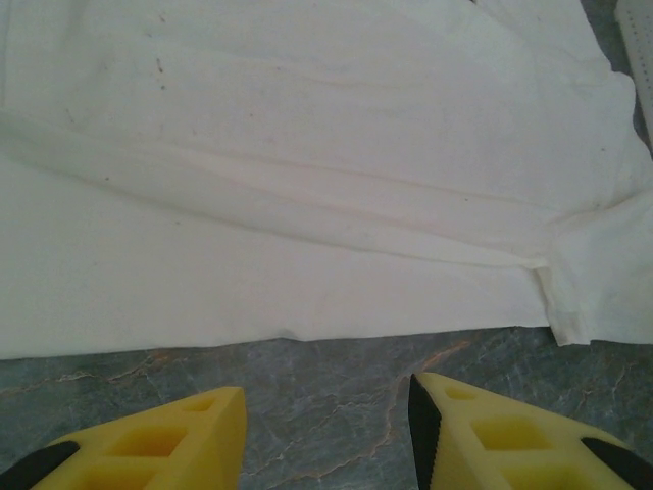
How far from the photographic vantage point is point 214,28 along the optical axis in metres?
0.276

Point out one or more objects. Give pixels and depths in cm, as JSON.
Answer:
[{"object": "t-shirt", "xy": [306, 204], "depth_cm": 28.5}]

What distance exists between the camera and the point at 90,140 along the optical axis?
0.758 ft

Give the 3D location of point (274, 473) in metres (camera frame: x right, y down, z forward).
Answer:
(-0.029, 0.140, 0.245)

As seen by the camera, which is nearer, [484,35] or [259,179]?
[259,179]

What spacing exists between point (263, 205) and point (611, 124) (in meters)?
0.458

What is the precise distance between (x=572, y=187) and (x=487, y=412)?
0.438 m

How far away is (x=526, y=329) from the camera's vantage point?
36.0 cm

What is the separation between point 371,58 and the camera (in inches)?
13.13

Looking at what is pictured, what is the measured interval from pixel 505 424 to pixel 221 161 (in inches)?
9.17

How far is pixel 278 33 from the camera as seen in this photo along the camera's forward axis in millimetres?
298

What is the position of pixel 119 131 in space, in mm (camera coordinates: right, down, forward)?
(-121, -69, 239)

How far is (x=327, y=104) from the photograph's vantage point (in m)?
0.306

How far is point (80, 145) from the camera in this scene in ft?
0.749

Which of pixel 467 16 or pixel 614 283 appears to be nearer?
pixel 467 16

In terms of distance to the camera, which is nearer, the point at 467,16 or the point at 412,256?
the point at 412,256

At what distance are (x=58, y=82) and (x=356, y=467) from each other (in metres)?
0.302

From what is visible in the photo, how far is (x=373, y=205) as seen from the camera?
0.310m
